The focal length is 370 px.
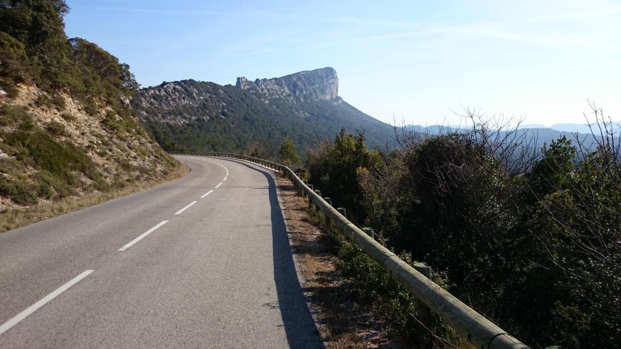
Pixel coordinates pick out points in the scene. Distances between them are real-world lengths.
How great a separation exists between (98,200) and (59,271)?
8.57m

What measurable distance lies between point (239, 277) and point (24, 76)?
62.0 ft

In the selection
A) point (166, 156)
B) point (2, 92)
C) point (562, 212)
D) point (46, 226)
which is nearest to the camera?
point (562, 212)

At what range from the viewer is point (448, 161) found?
9516 mm

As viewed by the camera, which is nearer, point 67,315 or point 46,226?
point 67,315

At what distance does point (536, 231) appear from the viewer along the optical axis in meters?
8.98

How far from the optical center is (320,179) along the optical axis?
2881 centimetres

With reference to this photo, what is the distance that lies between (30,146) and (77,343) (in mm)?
14167

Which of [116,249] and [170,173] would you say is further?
[170,173]

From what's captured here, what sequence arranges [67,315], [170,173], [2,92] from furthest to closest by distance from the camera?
1. [170,173]
2. [2,92]
3. [67,315]

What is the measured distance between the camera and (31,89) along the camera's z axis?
18203mm

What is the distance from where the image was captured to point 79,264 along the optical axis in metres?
5.70

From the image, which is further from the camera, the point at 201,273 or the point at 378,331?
the point at 201,273

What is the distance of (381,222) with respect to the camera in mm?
13070

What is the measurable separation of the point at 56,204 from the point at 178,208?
3855mm

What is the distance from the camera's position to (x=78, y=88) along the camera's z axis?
73.3ft

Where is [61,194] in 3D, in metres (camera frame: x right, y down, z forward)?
(-8.85, 0.70, 13.19)

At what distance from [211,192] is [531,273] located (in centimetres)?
1235

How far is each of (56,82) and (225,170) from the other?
13.6 m

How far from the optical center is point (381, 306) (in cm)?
455

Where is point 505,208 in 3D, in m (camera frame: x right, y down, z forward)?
(4.86, 0.84, 9.25)

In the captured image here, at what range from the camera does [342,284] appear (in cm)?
546

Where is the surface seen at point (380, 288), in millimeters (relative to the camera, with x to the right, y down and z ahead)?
(931, 1512, 4926)
